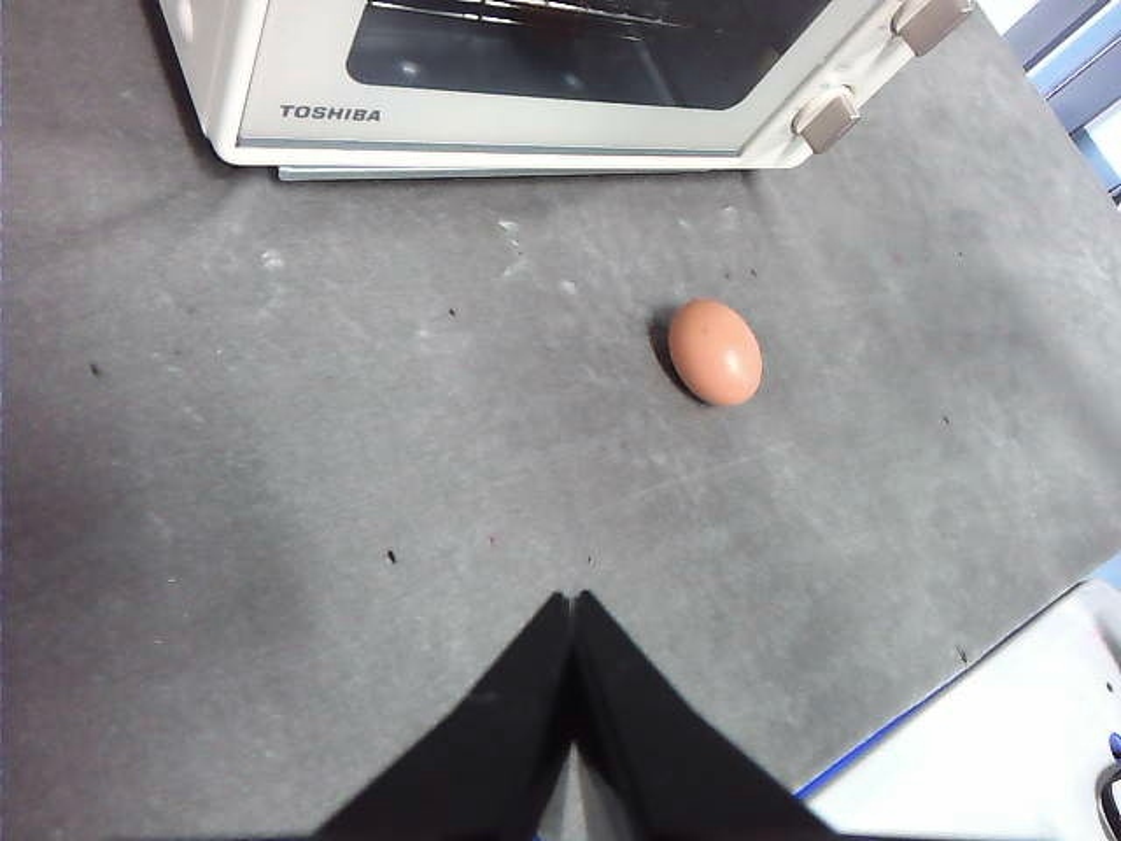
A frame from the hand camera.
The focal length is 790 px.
The width of the egg @ (717, 351) is 2.0 in.
